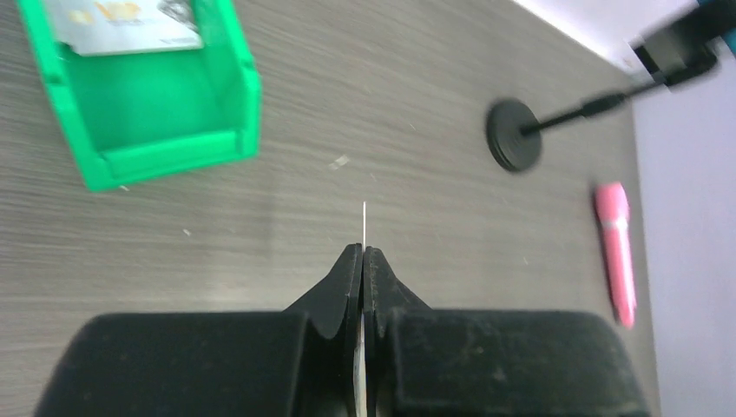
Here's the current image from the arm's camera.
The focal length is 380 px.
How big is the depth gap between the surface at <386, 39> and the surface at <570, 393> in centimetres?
41.6
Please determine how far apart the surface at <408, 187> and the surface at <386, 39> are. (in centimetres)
17.9
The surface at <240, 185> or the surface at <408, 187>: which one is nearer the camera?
surface at <240, 185>
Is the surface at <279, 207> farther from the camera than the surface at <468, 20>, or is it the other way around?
surface at <468, 20>
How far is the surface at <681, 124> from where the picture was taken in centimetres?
73.1
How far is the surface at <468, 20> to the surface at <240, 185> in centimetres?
41.0
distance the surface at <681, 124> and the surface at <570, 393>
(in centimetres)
94.2
